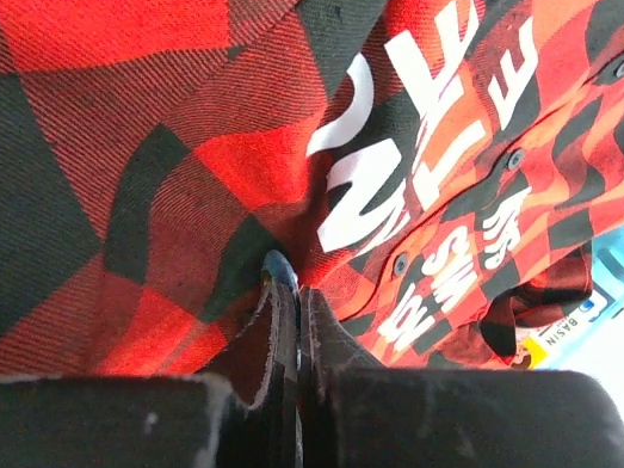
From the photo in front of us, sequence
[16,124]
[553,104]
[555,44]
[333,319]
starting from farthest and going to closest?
1. [553,104]
2. [555,44]
3. [333,319]
4. [16,124]

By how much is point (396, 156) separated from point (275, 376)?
0.090 metres

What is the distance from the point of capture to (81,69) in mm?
80

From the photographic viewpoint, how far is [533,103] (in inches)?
9.28

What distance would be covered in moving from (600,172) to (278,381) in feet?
1.273

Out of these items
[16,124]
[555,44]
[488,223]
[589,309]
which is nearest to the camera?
[16,124]

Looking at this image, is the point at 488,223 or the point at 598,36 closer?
the point at 598,36

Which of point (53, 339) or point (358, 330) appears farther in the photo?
point (358, 330)

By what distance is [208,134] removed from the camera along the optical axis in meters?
0.109

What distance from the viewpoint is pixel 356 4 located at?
0.102 meters

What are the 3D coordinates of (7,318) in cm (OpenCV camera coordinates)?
(-5.7, 1.6, 8.6)

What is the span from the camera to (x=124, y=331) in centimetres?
11.8

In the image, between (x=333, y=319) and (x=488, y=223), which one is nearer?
(x=333, y=319)

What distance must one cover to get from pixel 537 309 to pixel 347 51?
0.499 m

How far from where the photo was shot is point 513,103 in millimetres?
214

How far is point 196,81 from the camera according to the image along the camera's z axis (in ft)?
0.316

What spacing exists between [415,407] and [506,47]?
18.8 cm

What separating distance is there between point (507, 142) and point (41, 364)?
242 mm

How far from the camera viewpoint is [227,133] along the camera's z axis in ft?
0.364

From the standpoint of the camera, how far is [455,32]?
12.8 centimetres

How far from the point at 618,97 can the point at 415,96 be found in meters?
0.277

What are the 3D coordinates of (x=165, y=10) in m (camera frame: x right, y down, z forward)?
(-0.026, -0.039, 0.082)

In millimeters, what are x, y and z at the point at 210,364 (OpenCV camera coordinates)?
(-18, 23, 82)
